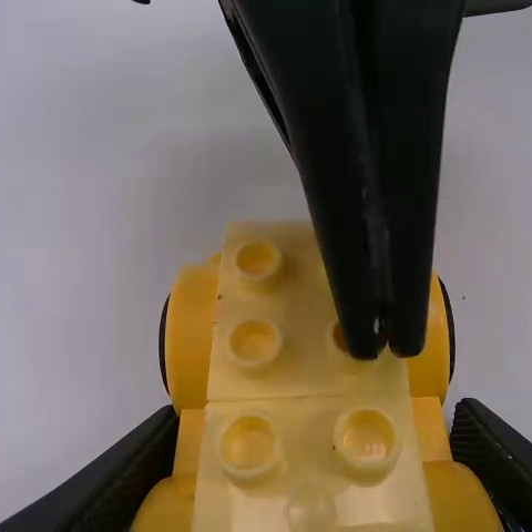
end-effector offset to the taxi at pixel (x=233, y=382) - left: 1.4 cm; up: 2.6 cm; back: 1.5 cm
